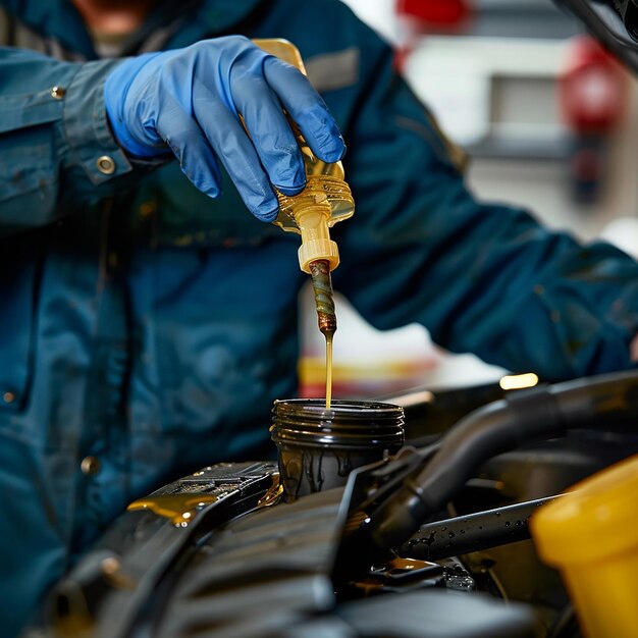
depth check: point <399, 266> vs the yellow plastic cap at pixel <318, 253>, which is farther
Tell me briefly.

Point <399, 266> is more distant.

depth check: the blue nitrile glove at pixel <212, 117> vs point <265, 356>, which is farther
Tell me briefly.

Point <265, 356> is more distant.

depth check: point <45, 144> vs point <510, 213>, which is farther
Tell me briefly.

Point <510, 213> is more distant.

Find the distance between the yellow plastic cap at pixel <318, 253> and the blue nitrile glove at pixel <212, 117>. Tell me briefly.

It's about 14 cm.

